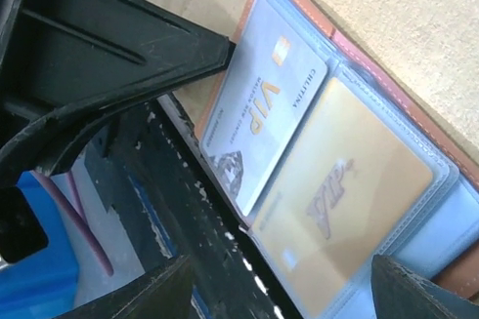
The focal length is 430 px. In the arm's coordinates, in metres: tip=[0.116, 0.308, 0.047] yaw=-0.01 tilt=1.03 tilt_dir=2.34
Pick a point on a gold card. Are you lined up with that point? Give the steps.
Gold card: at (354, 178)
Where the gripper would land if lowered straight down: (334, 252)
Gap right in the image ≈ 0.009 m
Gap up in the image ≈ 0.030 m
Image right, in the arm's axes = (cos(yaw), sin(yaw)) = (cos(-0.01), sin(-0.01)) = (1.000, -0.010)
Image up, in the arm's axes = (-sin(yaw), cos(yaw)) = (0.010, 1.000)
Move = gap right * image right + gap up * image up = 0.009 * (1.000, -0.010) + 0.030 * (0.010, 1.000) = (0.009, 0.030) m
Goal = tip + move = (0.116, 0.308) + (0.009, 0.030) = (0.125, 0.338) m
Length of the move = sqrt(0.009^2 + 0.030^2) = 0.031 m
Lined up (within 0.02 m)? 0.031 >= 0.02, so no
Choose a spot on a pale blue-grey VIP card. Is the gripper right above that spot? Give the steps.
Pale blue-grey VIP card: at (276, 72)
Where the gripper would land if lowered straight down: (334, 252)
Gap right in the image ≈ -0.033 m
Gap up in the image ≈ 0.072 m
Image right, in the arm's axes = (cos(yaw), sin(yaw)) = (cos(-0.01), sin(-0.01)) = (1.000, -0.010)
Image up, in the arm's axes = (-sin(yaw), cos(yaw)) = (0.010, 1.000)
Move = gap right * image right + gap up * image up = -0.033 * (1.000, -0.010) + 0.072 * (0.010, 1.000) = (-0.032, 0.072) m
Goal = tip + move = (0.116, 0.308) + (-0.032, 0.072) = (0.084, 0.380) m
Length of the move = sqrt((-0.032)^2 + 0.072^2) = 0.079 m
Lined up (within 0.02 m)? 0.079 >= 0.02, so no
